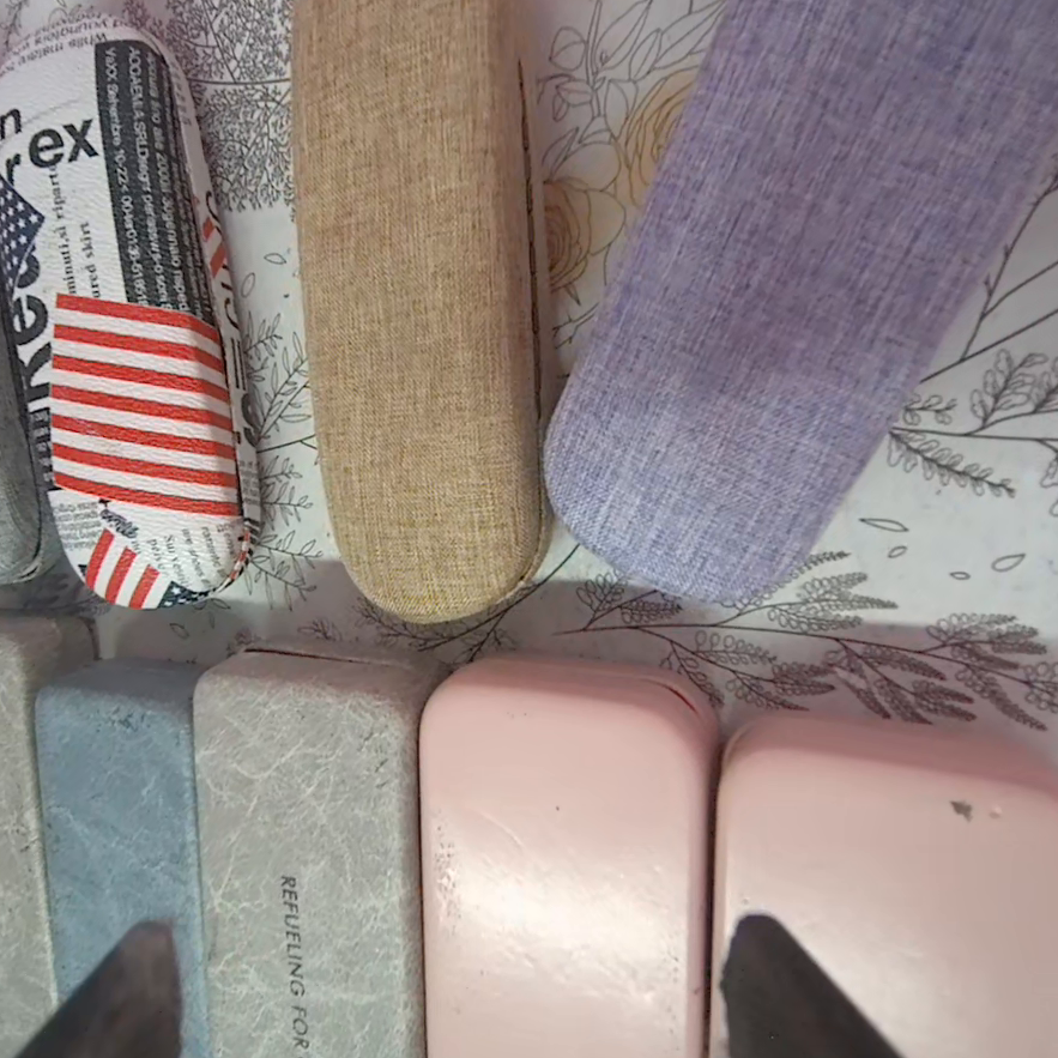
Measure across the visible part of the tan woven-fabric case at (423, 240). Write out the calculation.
Real size ≈ 6.0 cm
Opposite edges: (298, 248), (536, 234)
Size in the image = √((536 - 298)² + (248 - 234)²) = 238 px
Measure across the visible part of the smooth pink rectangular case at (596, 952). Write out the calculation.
Real size ≈ 6.9 cm
Opposite edges: (424, 952), (706, 952)
Size in the image = 706 - 424 = 282 px
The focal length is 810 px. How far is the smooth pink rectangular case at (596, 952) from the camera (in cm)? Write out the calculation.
Distance from the camera = focal length · real size / size in the image = 810 · 6.9 / 282 = 19.8 cm
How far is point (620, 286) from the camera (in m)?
0.169
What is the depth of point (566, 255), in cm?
20.7
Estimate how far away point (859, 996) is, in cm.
16.6
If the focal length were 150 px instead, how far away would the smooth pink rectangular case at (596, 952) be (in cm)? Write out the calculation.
Distance from the camera = focal length · real size / size in the image = 150 · 6.9 / 282 = 3.7 cm
